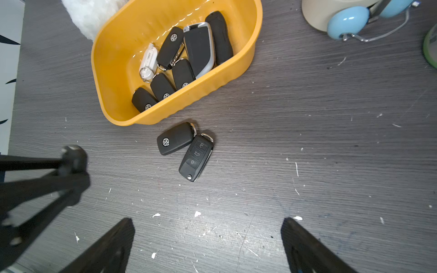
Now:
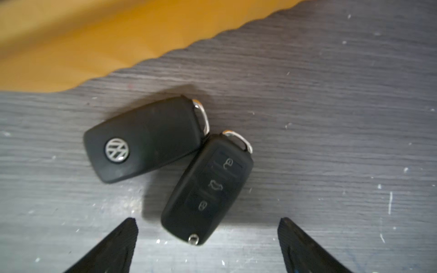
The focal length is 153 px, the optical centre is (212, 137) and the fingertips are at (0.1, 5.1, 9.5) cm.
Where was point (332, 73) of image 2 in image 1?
[249, 105]
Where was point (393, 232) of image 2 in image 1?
[304, 188]
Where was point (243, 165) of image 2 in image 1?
[207, 146]
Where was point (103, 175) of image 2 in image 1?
[161, 151]
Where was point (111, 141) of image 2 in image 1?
[164, 139]
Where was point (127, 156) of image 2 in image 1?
[168, 144]
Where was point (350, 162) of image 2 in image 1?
[266, 146]
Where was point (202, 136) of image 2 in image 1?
[193, 136]
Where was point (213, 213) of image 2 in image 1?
[196, 165]
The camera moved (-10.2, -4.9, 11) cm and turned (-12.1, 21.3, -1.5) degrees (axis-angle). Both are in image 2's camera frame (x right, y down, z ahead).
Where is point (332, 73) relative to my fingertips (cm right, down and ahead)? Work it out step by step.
Match in image 1: (249, 105)
Lens distortion: small
Corrected for the turn = (249, 105) rotated by (12.1, -21.3, 1.5) degrees = (193, 70)
Parallax in x = 193 − 332 = -139 px
Pixels from centre = 193 − 212 = -19 px
Depth = (focal length × move right − pixels from centre × move ahead) / parallax = (153 × (-10.2) − (-19) × 11) / (-139) = (-1560.6 − (-209)) / (-139) = -1351.6 / (-139) = 9.7 cm
Right of the camera ≈ 7.7 cm
Down from the camera ≈ -3.8 cm
From the fingertips = (right, down, depth) − fingertips = (7.7, -3.8, 9.7) − (0.1, 5.1, 9.5) = (7.6, -8.9, 0.2) cm
Between the fingers? no
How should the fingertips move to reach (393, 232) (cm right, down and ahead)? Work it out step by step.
Match in image 1: (304, 188)
Lens distortion: small
Corrected for the turn = (304, 188) rotated by (12.1, -21.3, 1.5) degrees = (235, 151)
Parallax in x = 235 − 393 = -158 px
Pixels from centre = 235 − 212 = 23 px
Depth = (focal length × move right − pixels from centre × move ahead) / parallax = (153 × (-10.2) − 23 × 11) / (-158) = (-1560.6 − 253) / (-158) = -1813.6 / (-158) = 11.5 cm
Right of the camera ≈ 13.7 cm
Down from the camera ≈ 6.7 cm
From the fingertips = (right, down, depth) − fingertips = (13.7, 6.7, 11.5) − (0.1, 5.1, 9.5) = (13.6, 1.6, 2.0) cm
Between the fingers? no
